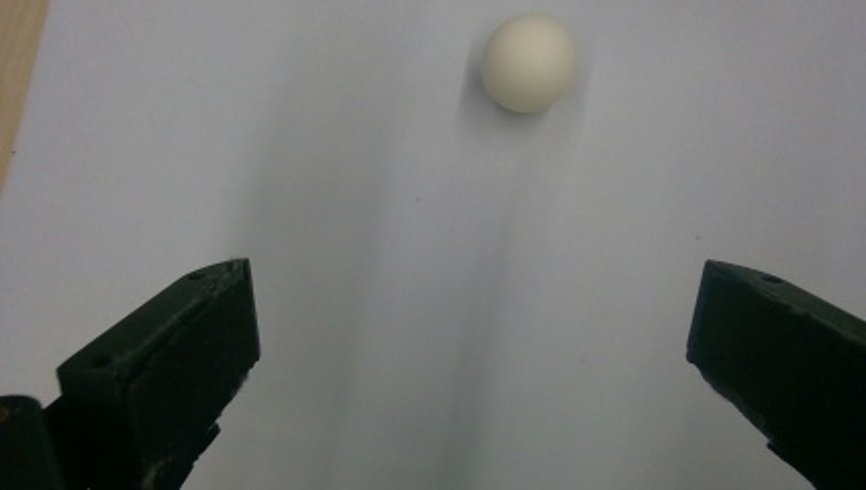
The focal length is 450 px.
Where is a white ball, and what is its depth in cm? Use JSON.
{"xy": [530, 54], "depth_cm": 17.8}
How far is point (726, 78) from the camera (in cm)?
20.0
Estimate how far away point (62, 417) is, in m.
0.054
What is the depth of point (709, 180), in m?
0.197
